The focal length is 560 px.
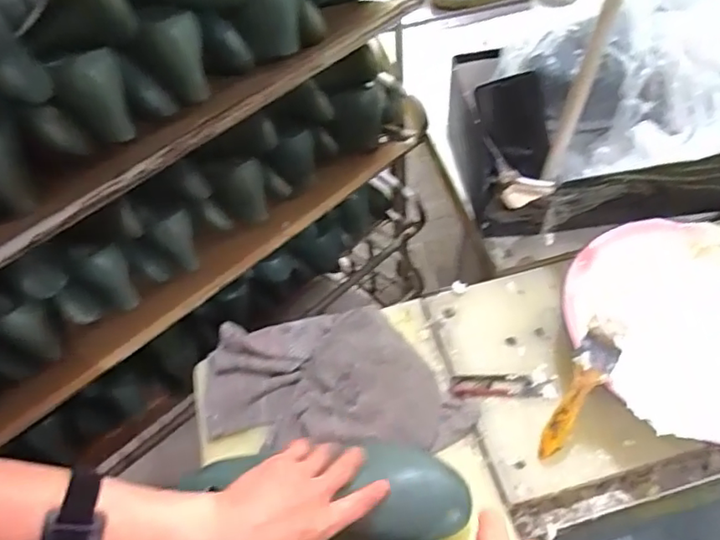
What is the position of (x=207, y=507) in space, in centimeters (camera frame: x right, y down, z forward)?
(-11.1, 17.2, 40.3)

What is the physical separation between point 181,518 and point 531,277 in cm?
45.4

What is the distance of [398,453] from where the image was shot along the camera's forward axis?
0.515 m

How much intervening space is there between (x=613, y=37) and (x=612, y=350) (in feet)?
1.139

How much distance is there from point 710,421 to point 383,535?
0.296m

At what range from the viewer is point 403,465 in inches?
20.02

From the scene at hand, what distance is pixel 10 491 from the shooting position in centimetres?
35.5

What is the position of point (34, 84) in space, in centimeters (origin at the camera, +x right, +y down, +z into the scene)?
(-28.3, -16.1, 48.9)

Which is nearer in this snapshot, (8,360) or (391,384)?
(391,384)

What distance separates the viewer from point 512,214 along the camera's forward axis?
662 mm

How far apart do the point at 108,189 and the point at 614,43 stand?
0.548 m

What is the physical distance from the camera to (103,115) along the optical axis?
560mm

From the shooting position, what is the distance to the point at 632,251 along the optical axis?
0.586 m

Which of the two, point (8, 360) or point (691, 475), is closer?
point (691, 475)

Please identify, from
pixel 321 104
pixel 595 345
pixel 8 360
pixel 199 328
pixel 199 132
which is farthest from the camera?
pixel 199 328

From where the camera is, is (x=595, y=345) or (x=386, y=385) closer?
(x=595, y=345)

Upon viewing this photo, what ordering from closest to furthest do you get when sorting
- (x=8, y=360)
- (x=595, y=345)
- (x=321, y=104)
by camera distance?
(x=595, y=345) < (x=8, y=360) < (x=321, y=104)

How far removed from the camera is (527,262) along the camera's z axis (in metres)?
0.693

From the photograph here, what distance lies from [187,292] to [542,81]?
493 mm

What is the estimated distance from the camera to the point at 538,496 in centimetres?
52.2

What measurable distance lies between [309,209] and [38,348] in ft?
1.220

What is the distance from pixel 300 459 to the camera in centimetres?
46.2

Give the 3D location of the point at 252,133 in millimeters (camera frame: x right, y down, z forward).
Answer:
(-136, -172, 710)
